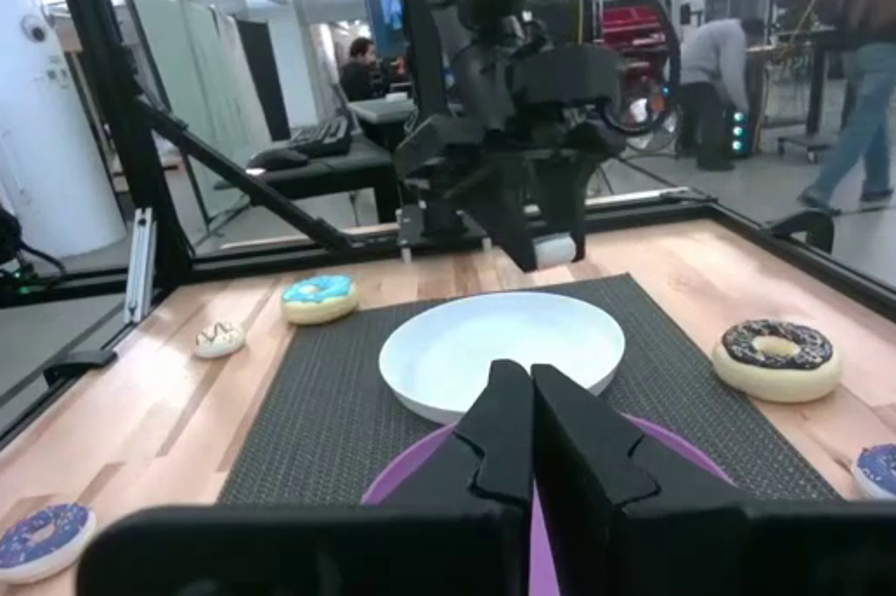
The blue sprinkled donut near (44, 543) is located 34.7cm from the end effector's fingertips.
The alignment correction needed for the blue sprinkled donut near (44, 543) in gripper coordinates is 25.4cm to the left and 18.7cm down.
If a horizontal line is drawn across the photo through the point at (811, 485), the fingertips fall above it.
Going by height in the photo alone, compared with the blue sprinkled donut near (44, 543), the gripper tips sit higher.
